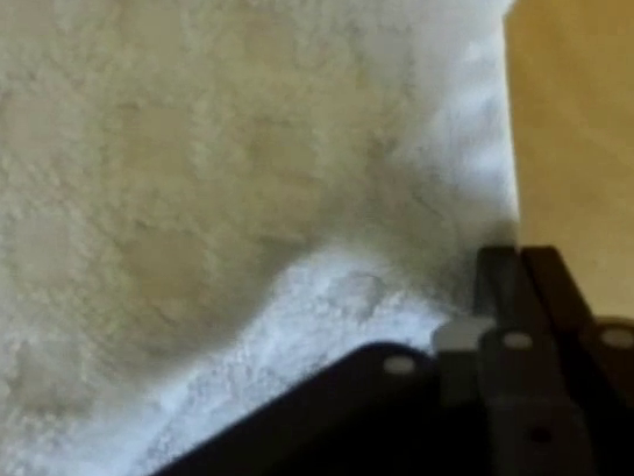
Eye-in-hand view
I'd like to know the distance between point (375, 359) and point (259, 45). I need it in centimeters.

6 cm

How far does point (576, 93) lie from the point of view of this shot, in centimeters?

17 cm

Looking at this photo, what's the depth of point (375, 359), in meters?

0.12 m

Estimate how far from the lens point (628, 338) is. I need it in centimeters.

13 cm

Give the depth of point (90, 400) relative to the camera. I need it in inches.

6 in

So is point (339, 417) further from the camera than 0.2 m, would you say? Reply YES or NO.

NO

